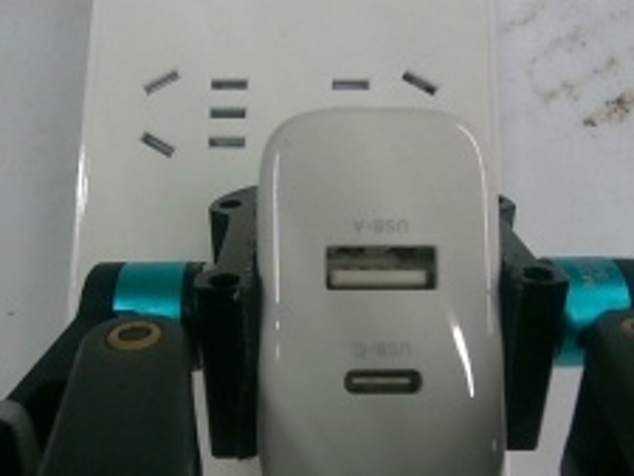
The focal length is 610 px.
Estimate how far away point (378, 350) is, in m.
0.085
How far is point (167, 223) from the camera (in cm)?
12.3
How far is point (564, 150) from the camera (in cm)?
15.3
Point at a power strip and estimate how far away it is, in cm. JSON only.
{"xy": [288, 21], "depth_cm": 12.9}
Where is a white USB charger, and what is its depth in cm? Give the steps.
Position in the image: (376, 316)
Endpoints: (263, 318), (500, 318)
Span in the image = 500 - 263 = 237 px
Physical span ≈ 3.3 cm
Distance = focal length × physical span / span in the image = 610 × 3.3 / 237 = 8.5 cm
